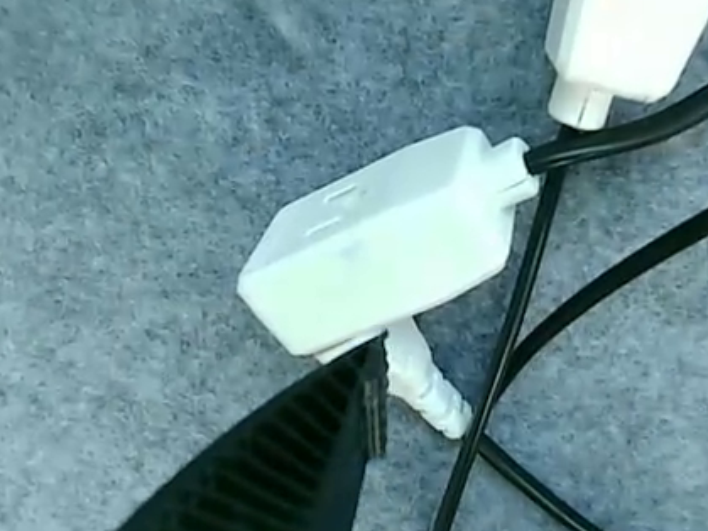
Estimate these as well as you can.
The surface at (152, 415) and the surface at (48, 76) are 0.090 m apart.
The surface at (470, 303) and the surface at (602, 225) are 0.035 m apart.
The surface at (387, 124) and the surface at (112, 435) are 0.117 m apart.
